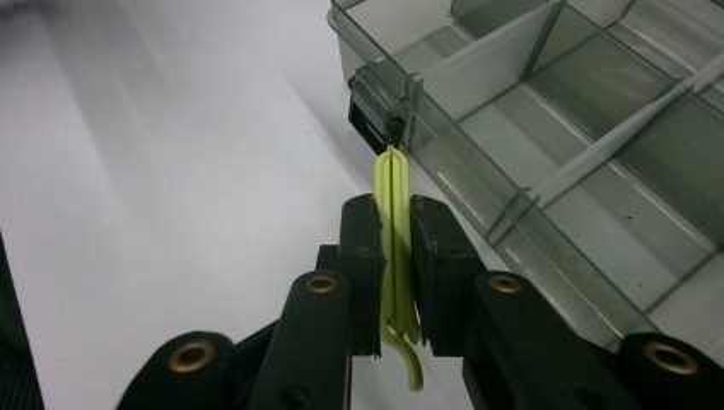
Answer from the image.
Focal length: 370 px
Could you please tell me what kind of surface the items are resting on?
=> A plain white surface
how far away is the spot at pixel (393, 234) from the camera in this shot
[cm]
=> 8.9
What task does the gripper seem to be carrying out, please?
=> Picking up or sorting a small plastic item
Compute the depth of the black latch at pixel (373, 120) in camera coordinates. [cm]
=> 12.9
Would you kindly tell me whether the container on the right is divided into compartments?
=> Yes, it is
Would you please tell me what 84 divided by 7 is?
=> 12
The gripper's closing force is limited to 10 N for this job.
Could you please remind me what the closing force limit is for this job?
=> 10 N
